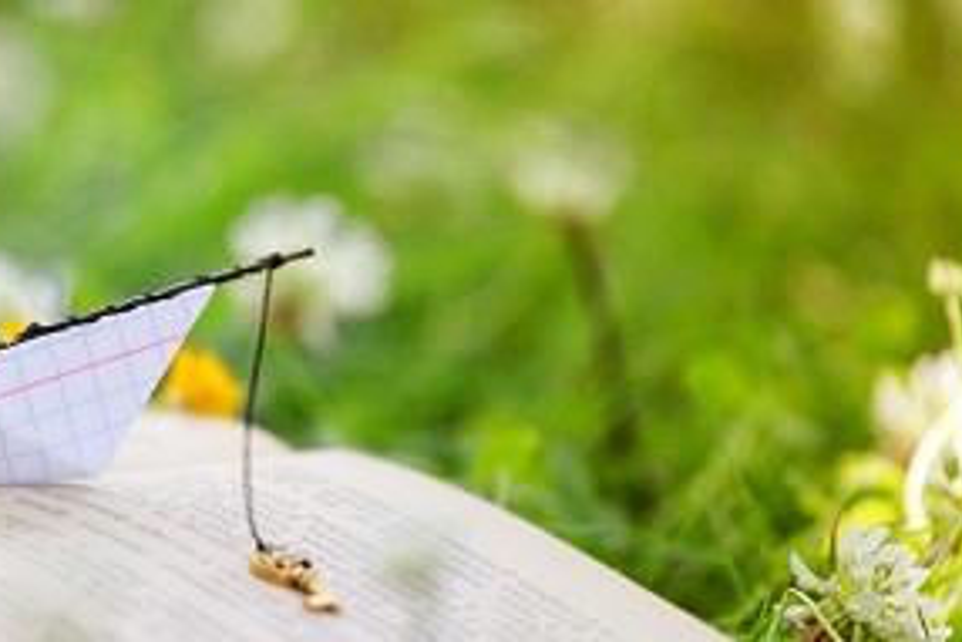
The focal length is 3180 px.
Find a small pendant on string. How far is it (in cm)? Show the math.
Position in the image: (274, 552)
Edges: (264, 260), (311, 610)
Span in the image = sqrt((311 - 264)^2 + (610 - 260)^2) = 353 px
Real span: about 6.1 cm
Distance from the camera = focal length * real span / span in the image = 3180 * 6.1 / 353 = 55.0 cm
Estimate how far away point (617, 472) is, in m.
0.842
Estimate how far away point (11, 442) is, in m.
0.572
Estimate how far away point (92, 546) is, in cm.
54.9
